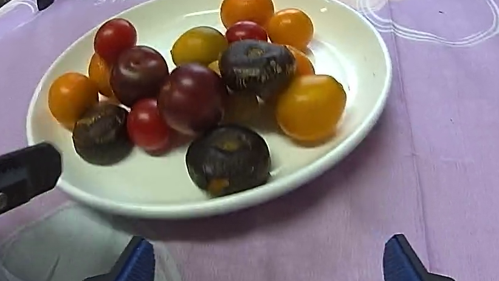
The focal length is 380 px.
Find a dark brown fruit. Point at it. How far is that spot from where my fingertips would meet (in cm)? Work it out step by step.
Where the fingertips would meet: at (273, 246), depth ≈ 12.9 cm
Dark brown fruit: at (229, 160), depth ≈ 18.1 cm
Forward = object depth − fingertip depth = 18.1 − 12.9 = 5.2 cm
Right of the fingertips ≈ -2.1 cm
Down from the fingertips ≈ -2.8 cm
Total distance = √(forward² + right² + down²) = √(5.2² + (-2.1)² + (-2.8)²) = 6.3 cm
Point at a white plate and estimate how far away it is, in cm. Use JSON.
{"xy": [144, 185], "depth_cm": 20.6}
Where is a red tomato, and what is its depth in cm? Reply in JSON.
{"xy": [117, 34], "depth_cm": 22.8}
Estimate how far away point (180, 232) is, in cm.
19.0
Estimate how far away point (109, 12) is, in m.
0.40
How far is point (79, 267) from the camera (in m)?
0.18
